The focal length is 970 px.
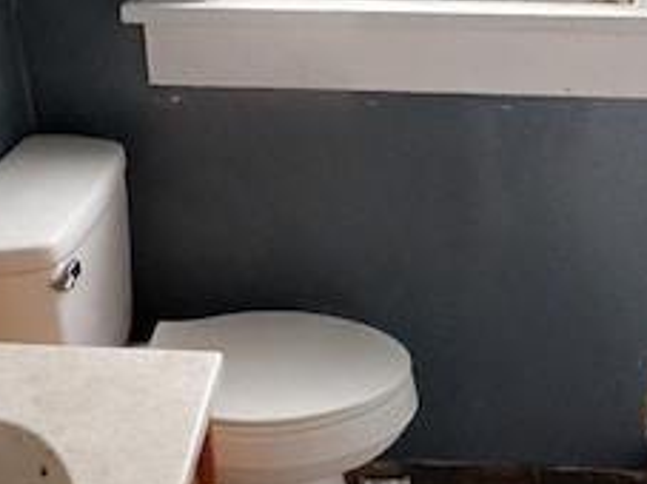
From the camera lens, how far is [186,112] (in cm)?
171

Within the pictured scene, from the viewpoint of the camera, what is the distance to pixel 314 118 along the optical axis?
1.69 meters

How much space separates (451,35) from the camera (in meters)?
1.59

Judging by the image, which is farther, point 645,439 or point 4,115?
point 645,439

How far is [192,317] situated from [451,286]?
0.51 meters

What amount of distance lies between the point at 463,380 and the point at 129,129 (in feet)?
2.63

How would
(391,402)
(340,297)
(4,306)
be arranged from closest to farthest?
(4,306)
(391,402)
(340,297)

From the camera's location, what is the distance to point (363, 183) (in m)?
1.74

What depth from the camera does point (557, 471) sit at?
2000 mm

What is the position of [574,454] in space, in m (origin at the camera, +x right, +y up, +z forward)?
(0.52, -0.44, 1.98)

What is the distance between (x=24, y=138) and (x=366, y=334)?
69cm

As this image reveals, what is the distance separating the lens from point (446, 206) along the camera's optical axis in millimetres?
1745

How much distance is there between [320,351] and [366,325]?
0.16 m

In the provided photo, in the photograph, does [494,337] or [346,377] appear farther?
[494,337]

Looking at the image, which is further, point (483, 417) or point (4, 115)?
point (483, 417)

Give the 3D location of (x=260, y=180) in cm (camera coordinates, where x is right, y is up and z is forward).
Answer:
(-11, 11, 175)

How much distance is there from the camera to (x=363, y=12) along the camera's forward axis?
5.18 feet

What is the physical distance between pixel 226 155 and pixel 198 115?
0.09 metres

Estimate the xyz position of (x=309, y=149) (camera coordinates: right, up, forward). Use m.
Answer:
(-0.03, 0.16, 1.72)

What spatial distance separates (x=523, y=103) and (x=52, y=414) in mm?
1022

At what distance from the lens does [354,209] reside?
1.76 meters

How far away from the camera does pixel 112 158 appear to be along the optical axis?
164 centimetres

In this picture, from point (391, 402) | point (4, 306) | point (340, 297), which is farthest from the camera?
point (340, 297)
